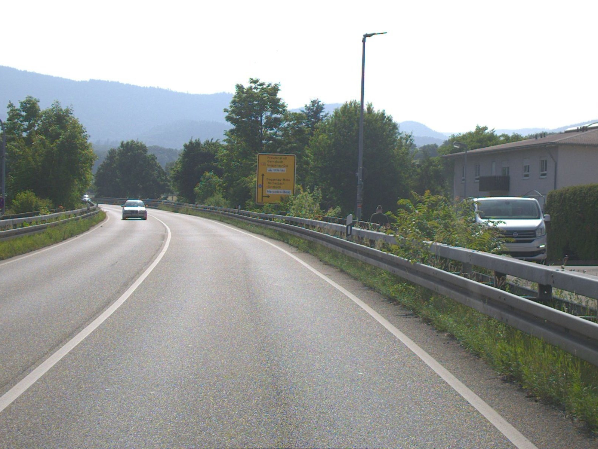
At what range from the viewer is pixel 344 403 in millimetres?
9551

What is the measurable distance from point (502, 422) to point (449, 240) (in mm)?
9048

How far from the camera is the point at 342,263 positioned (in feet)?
95.6

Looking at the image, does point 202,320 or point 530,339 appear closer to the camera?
point 530,339

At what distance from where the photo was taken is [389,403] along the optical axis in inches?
379

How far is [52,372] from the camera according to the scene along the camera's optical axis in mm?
11127

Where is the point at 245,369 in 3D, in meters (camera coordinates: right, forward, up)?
(-0.48, 11.36, -1.28)

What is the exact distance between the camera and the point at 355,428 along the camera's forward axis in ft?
28.3

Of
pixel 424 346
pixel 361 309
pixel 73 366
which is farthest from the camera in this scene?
pixel 361 309

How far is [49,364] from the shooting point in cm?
1157

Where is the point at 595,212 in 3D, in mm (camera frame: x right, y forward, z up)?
(12005, 52152, 473)

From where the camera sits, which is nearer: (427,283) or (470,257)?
(470,257)

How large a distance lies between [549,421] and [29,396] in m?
3.92

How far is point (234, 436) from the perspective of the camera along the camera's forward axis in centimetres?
816

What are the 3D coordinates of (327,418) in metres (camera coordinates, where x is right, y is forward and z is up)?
(0.20, 8.96, -1.34)

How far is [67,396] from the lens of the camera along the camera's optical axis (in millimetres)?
9849

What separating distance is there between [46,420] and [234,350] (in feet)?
13.5

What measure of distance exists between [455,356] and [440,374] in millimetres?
1346

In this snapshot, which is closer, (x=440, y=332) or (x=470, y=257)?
(x=440, y=332)

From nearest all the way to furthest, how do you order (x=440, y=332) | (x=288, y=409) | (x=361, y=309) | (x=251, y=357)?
(x=288, y=409)
(x=251, y=357)
(x=440, y=332)
(x=361, y=309)

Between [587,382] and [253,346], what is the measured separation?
15.8 feet

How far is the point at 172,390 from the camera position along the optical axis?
10179mm

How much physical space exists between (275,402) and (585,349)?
7.64ft
